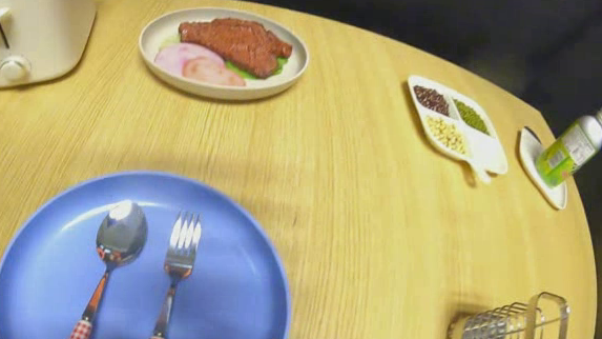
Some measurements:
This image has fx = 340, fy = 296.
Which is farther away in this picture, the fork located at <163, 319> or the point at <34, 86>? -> the point at <34, 86>
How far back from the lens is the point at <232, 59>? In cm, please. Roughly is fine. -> approximately 38 cm
